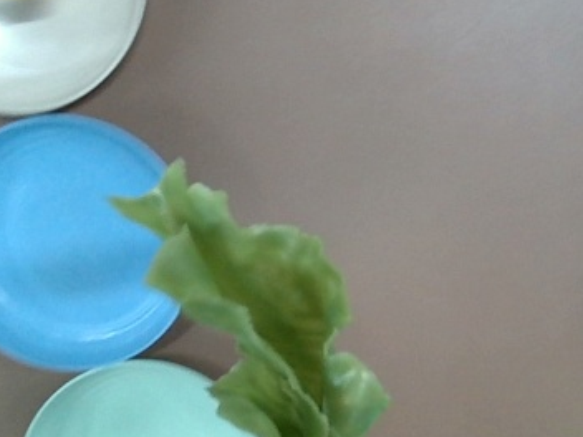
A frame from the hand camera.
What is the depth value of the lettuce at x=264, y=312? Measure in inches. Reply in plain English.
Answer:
Looks like 5 inches.
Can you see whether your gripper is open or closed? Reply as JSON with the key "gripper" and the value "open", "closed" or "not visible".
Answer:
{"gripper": "not visible"}
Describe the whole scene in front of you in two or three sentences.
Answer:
A leafy green piece of lettuce rises from the bottom of the view over a plain brownish surface. Along the left side are three round plates, one white, one blue and one mint green, all partly cut off by the edge of the picture. The right side of the surface is empty.
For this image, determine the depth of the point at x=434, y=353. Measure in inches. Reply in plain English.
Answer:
Maybe 20 inches.
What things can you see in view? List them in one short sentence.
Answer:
I can see a piece of lettuce, a white plate, a blue plate and a mint green plate on a brownish surface.
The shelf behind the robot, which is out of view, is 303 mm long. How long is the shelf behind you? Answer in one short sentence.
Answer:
The shelf behind me is 303 mm long.
